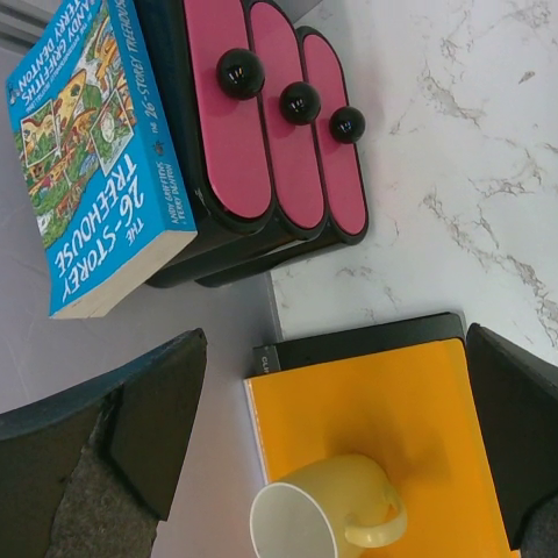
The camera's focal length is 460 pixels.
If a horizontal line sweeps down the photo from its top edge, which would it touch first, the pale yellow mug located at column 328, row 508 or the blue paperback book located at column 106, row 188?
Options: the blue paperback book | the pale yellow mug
the blue paperback book
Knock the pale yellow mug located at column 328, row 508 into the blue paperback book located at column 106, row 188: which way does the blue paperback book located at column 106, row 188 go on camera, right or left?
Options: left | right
left
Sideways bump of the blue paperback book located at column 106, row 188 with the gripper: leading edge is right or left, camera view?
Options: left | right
left
